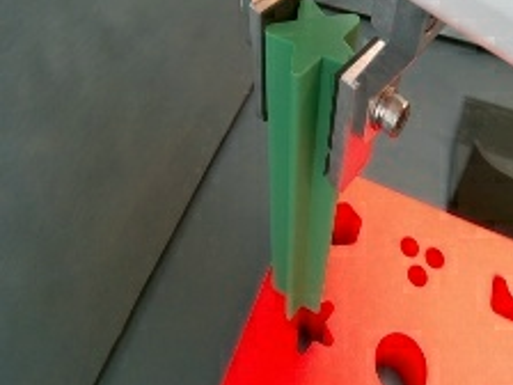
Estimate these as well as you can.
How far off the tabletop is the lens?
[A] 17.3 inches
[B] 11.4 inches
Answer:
[B]
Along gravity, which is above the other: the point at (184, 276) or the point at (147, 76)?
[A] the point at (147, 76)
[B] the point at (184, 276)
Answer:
[A]
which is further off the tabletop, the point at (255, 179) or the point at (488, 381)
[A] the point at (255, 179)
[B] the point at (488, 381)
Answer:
[B]
